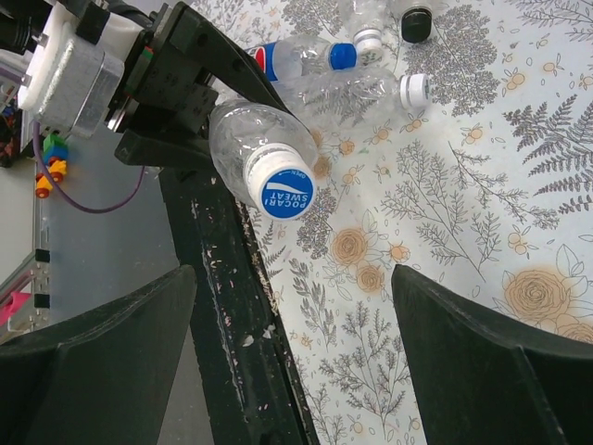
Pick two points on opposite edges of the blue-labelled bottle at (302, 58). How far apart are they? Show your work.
Physical size ≈ 4.5 cm
Edge pixels: (298, 36), (305, 74)
Apparent size = √((305 - 298)² + (74 - 36)²) = 39 px
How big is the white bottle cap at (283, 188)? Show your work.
Physical size ≈ 3.9 cm
Edge pixels: (257, 149), (301, 215)
Apparent size = √((301 - 257)² + (215 - 149)²) = 79 px
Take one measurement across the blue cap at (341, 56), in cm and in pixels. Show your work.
Physical size ≈ 3.2 cm
Edge pixels: (329, 56), (356, 56)
Apparent size = 356 - 329 = 27 px
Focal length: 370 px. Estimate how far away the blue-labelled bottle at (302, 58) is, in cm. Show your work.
Depth = focal length · physical size / apparent size = 370 · 4.5 / 39 = 42.7 cm
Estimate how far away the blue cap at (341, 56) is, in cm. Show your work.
Depth = focal length · physical size / apparent size = 370 · 3.2 / 27 = 43.9 cm
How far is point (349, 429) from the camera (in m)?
0.339
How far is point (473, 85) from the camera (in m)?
0.353
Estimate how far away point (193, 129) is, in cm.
29.4
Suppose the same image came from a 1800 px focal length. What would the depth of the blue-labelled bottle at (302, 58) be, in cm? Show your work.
Depth = focal length · physical size / apparent size = 1800 · 4.5 / 39 = 207.7 cm
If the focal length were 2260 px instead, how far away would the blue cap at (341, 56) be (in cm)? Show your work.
Depth = focal length · physical size / apparent size = 2260 · 3.2 / 27 = 267.9 cm
